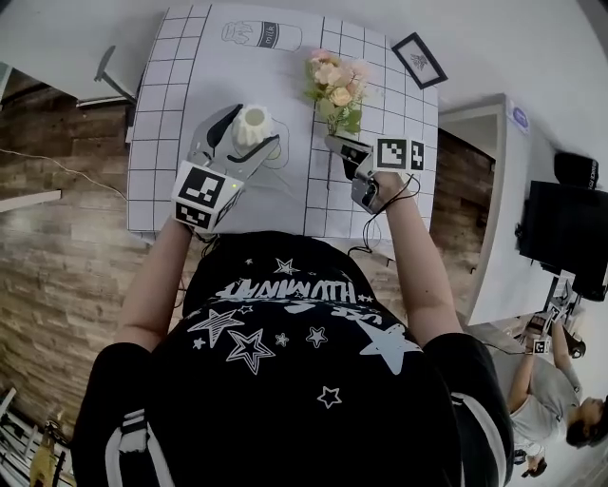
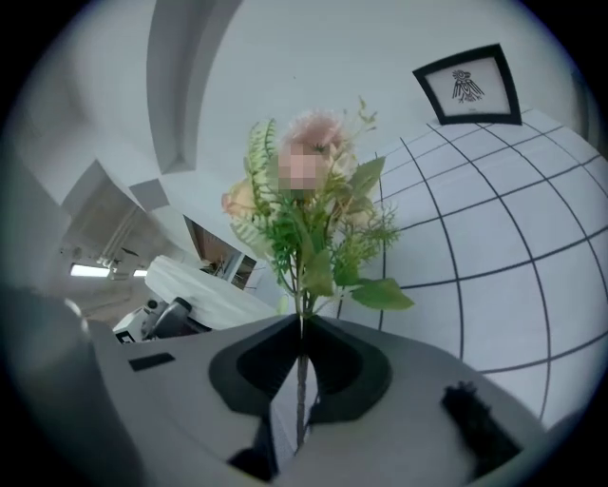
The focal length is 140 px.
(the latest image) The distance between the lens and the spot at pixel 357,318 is 13.3 centimeters.
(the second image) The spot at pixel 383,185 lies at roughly 20.9 centimeters from the camera.
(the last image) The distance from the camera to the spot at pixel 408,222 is 14.5 centimeters.
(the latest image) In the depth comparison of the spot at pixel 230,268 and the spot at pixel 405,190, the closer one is the spot at pixel 405,190.
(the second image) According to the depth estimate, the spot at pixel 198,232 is 194.2 centimeters from the camera.
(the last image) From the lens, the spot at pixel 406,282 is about 11.6 centimeters away.
